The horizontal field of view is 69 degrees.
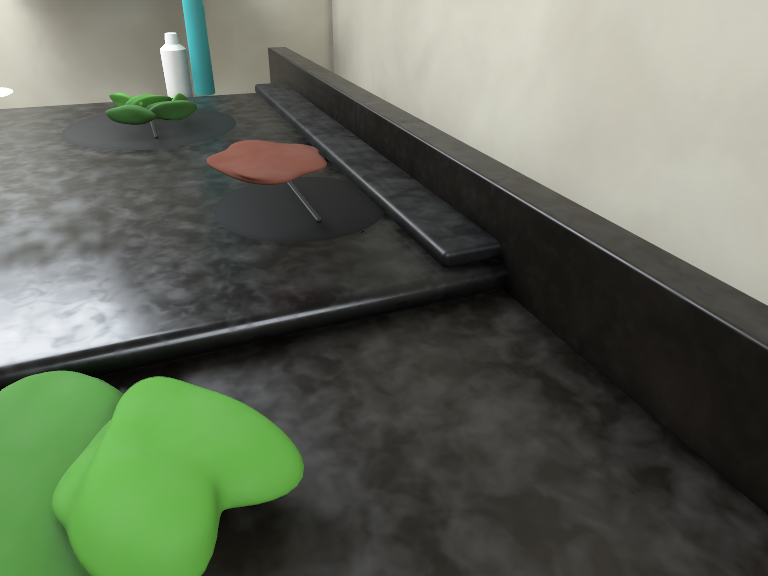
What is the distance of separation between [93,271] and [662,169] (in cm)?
101.3

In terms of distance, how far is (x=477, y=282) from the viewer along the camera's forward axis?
33.74 inches

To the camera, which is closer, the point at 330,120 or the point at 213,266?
the point at 213,266

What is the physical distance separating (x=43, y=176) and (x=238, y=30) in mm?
1545

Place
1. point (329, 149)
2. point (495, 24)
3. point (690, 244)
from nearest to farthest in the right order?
point (690, 244)
point (329, 149)
point (495, 24)

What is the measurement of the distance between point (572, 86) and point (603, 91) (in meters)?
0.10

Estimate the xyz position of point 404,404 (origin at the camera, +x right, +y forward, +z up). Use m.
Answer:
(0.024, 0.666, -0.138)

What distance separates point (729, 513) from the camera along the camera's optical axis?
543 millimetres

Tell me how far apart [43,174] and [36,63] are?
1376 millimetres

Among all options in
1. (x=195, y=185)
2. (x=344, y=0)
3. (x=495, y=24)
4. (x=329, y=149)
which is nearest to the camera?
(x=195, y=185)

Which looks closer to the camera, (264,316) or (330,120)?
(264,316)

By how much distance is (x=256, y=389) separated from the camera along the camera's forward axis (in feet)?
2.24

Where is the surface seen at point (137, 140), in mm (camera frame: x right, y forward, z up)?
(-614, 1402, 368)

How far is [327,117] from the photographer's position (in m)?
1.53

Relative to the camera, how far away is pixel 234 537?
51.0cm

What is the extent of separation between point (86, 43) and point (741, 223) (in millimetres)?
2377

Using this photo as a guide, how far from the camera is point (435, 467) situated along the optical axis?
0.58 meters

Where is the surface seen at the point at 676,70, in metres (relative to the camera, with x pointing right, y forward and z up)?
(0.525, 1.009, 0.390)

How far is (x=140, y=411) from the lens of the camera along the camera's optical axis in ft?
1.76

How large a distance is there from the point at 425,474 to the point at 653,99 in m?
0.87

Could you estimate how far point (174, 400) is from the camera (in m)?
0.55

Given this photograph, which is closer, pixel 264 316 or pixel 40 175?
pixel 264 316

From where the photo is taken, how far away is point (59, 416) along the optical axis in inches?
21.53
